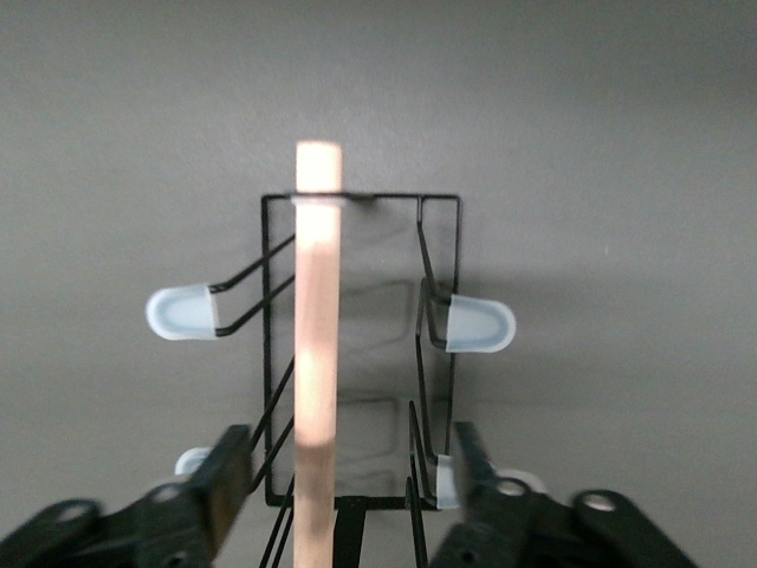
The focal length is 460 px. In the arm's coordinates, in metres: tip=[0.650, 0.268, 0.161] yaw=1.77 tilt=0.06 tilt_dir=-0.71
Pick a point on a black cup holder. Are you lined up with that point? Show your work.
Black cup holder: at (355, 355)
Spot straight below the gripper: (378, 348)
Gap right in the picture ≈ -0.016 m
Gap up in the picture ≈ -0.005 m
Picture right, in the arm's axes = (cos(yaw), sin(yaw)) = (cos(1.77), sin(1.77)) = (-0.198, 0.980)
Picture up, in the arm's axes = (-sin(yaw), cos(yaw)) = (-0.980, -0.198)
Move = gap right · picture right + gap up · picture up = -0.016 · (-0.198, 0.980) + (-0.005) · (-0.980, -0.198) = (0.008, -0.015) m
Target = tip + move = (0.650, 0.268) + (0.008, -0.015) = (0.658, 0.253) m
Distance to move = √(0.008² + (-0.015)²) = 0.017 m
Lined up (within 0.02 m)? 0.017 < 0.02, so yes
